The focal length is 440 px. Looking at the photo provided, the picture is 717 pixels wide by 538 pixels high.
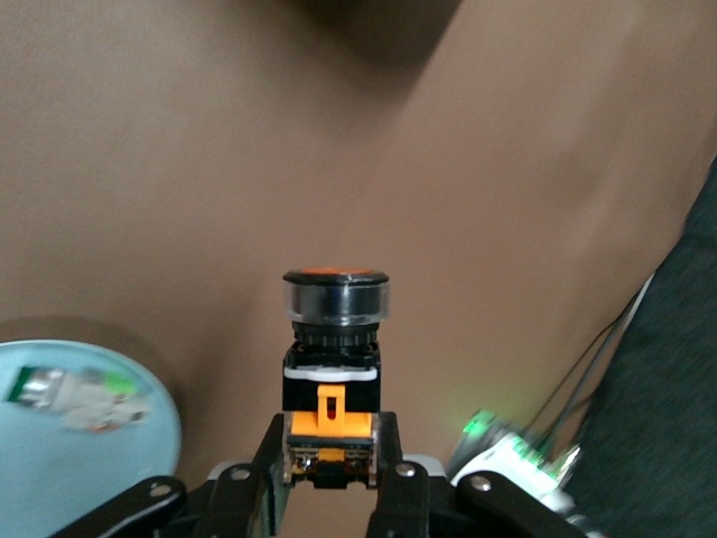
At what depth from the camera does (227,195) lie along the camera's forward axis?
33.5 centimetres

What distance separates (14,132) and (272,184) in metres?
0.166

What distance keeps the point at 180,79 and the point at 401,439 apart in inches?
16.45

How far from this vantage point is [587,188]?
0.560 metres

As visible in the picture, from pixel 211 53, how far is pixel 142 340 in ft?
0.711

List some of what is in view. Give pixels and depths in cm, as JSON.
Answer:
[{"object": "switch", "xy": [334, 337], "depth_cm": 13.7}]

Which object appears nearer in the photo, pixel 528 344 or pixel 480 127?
pixel 480 127

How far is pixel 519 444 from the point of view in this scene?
0.600 metres

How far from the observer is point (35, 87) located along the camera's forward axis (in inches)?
10.33

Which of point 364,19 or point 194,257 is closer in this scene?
point 194,257

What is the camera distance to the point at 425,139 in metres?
0.415

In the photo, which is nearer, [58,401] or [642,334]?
[58,401]

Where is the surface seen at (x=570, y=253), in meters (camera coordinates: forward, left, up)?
(0.574, -0.277, 0.027)

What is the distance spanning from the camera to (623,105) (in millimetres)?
555

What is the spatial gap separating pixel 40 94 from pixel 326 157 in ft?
0.647

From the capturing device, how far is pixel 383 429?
14.4 centimetres

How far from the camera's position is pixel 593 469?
730mm

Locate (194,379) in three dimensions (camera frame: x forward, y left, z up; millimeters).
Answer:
(356, 138, -87)
